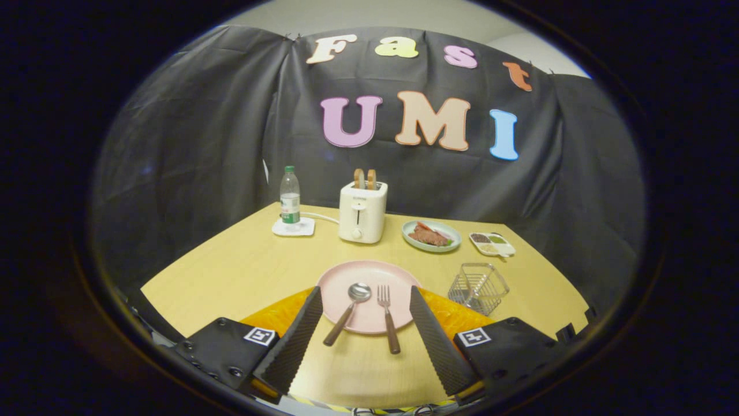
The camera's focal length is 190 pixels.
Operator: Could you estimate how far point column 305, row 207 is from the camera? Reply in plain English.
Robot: The estimated depth of point column 305, row 207 from the camera is 77 centimeters.
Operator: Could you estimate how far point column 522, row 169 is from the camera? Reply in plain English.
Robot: The estimated depth of point column 522, row 169 from the camera is 71 centimeters.
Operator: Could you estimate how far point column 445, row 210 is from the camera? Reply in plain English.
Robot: The estimated depth of point column 445, row 210 from the camera is 86 centimeters.
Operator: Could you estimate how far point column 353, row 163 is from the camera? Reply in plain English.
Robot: The estimated depth of point column 353, row 163 from the camera is 84 centimeters.
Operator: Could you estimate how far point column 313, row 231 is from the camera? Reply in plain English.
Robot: The estimated depth of point column 313, row 231 from the camera is 57 centimeters.
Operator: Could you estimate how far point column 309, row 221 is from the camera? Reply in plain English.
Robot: The estimated depth of point column 309, row 221 from the camera is 63 centimeters.
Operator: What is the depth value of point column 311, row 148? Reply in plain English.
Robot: The estimated depth of point column 311, row 148 from the camera is 83 centimeters.
